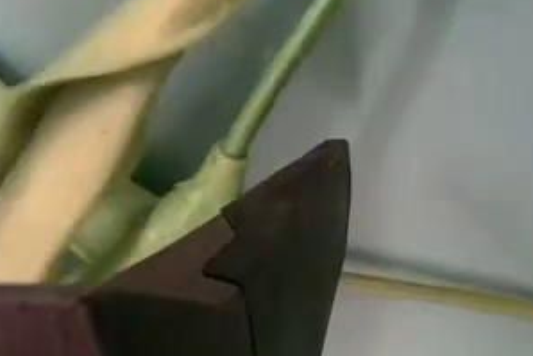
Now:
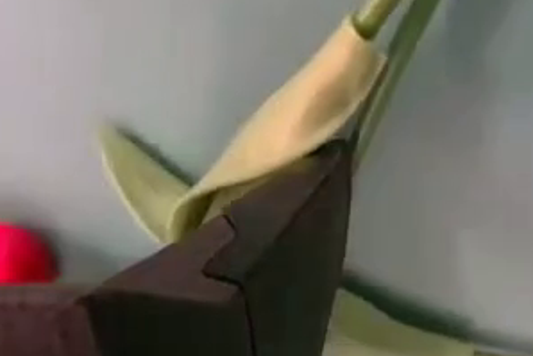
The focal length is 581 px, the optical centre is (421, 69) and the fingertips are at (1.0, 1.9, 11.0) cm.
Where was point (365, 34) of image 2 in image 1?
out of view
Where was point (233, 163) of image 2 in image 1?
[84, 61]
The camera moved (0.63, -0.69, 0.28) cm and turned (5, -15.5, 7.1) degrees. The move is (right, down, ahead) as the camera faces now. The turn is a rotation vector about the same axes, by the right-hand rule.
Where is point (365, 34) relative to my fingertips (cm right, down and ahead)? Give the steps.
Same point in image 1: out of view, so can't triangulate
Depth by eye ≈ 10.1 cm
Right of the camera = (x − centre x) × depth ÷ focal length = (365 − 421) × 10.1 ÷ 581 = -1.0 cm
Down from the camera = (y − centre y) × depth ÷ focal length = (34 − 69) × 10.1 ÷ 581 = -0.6 cm
From the fingertips = (right, down, depth) − fingertips = (-1.0, -0.6, 10.1) − (1.0, 1.9, 11.0) = (-2.0, -2.5, -0.9) cm
Would closing now pinch that exact spot? no
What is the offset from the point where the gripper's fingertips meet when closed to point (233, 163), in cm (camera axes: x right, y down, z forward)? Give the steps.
Same point in image 1: (84, 61)
Lens distortion: small
Corrected for the turn = (84, 61) rotated by (-5, 15.5, -7.1) degrees = (272, 139)
Shift in x = 272 − 233 = 39 px
Pixels from centre = 272 − 421 = -149 px
Depth = (focal length × move right − pixels from centre × move ahead) ÷ shift = (581 × 0.63 − (-149) × 0.28) ÷ 39 = (366.03 − (-41.72)) ÷ 39 = 407.75 ÷ 39 = 10.5 cm
Right of the camera = (x − centre x) × depth ÷ focal length = (233 − 421) × 10.5 ÷ 581 = -3.4 cm
Down from the camera = (y − centre y) × depth ÷ focal length = (163 − 69) × 10.5 ÷ 581 = 1.7 cm
From the fingertips = (right, down, depth) − fingertips = (-3.4, 1.7, 10.5) − (1.0, 1.9, 11.0) = (-4.4, -0.2, -0.5) cm
Would closing now pinch that exact spot? maybe
